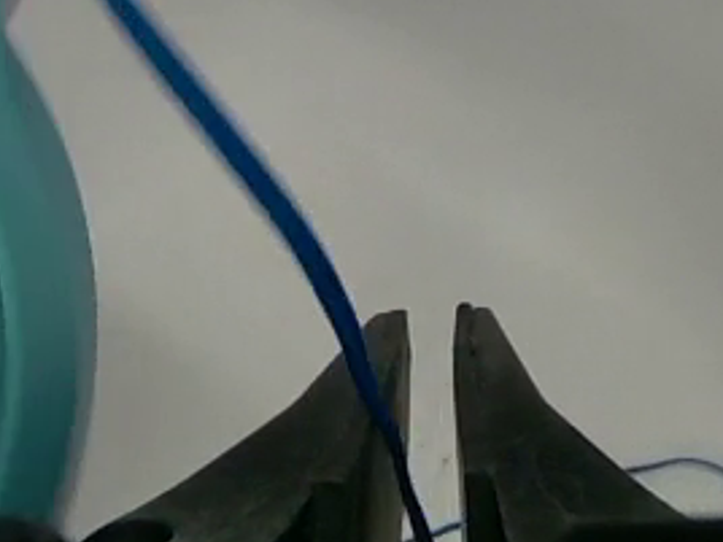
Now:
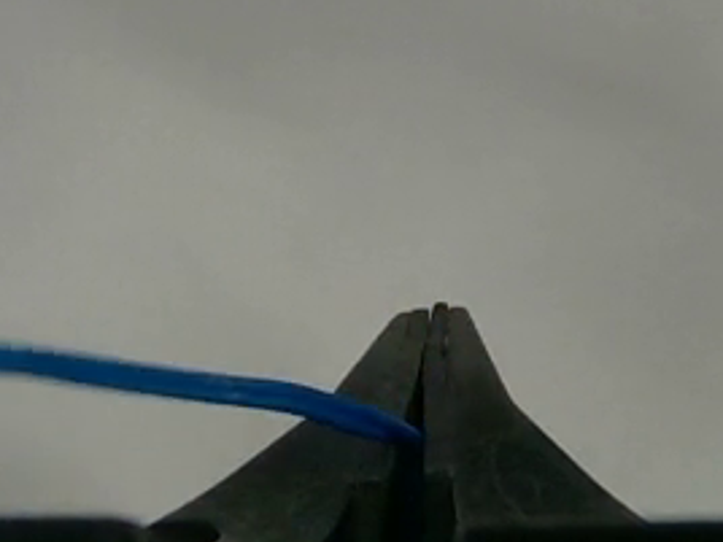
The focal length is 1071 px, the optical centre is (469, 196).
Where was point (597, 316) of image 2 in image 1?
[704, 331]
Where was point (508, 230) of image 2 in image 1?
[617, 240]
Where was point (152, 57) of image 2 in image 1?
[270, 50]
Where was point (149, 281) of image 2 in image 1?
[259, 268]
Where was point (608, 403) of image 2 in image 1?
[711, 418]
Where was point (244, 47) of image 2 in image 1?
[360, 44]
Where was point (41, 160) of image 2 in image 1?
[158, 144]
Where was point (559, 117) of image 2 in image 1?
[674, 131]
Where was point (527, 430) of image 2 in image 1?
on the gripper
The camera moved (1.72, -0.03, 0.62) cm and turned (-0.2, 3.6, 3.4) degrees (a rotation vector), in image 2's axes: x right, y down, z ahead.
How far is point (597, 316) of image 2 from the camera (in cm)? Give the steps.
Same point in image 1: (704, 331)
Lens distortion: small
With the camera's turn undone = (704, 331) rotated by (0.2, -3.6, -3.4) degrees = (642, 314)
Shift in x = 642 - 597 = 45 px
Pixels from centre = 642 - 469 = 173 px
Depth = (focal length * move right - pixels from centre * move ahead) / shift = (1071 * 1.72 - 173 * 0.62) / 45 = (1842.12 - 107.26) / 45 = 1734.86 / 45 = 38.6 cm
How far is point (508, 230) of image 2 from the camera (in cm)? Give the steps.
Same point in image 1: (617, 240)
Lens distortion: small
With the camera's turn undone = (617, 240) rotated by (0.2, -3.6, -3.4) degrees = (551, 229)
Shift in x = 551 - 508 = 43 px
Pixels from centre = 551 - 469 = 82 px
Depth = (focal length * move right - pixels from centre * move ahead) / shift = (1071 * 1.72 - 82 * 0.62) / 43 = (1842.12 - 50.84) / 43 = 1791.28 / 43 = 41.7 cm
